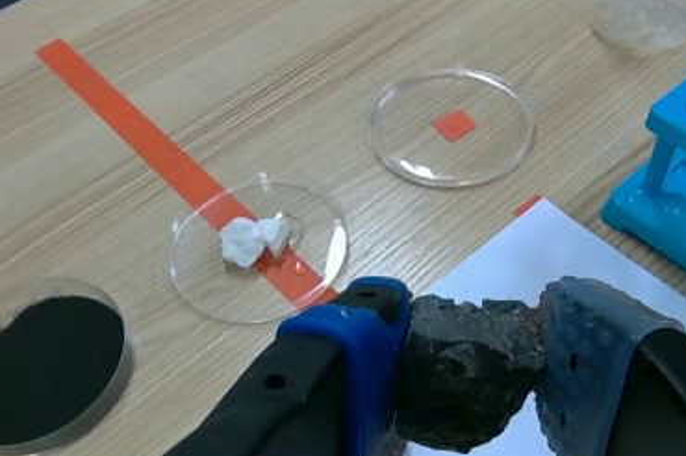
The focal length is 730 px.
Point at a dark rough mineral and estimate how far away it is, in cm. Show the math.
Location: (473, 364)
Edge pixels: (400, 370), (537, 379)
Apparent size = √((537 - 400)² + (379 - 370)²) = 137 px
Physical size ≈ 2.3 cm
Depth = focal length × physical size / apparent size = 730 × 2.3 / 137 = 12.3 cm
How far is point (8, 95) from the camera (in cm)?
45.1
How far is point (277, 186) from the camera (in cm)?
39.3
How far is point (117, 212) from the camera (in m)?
0.39
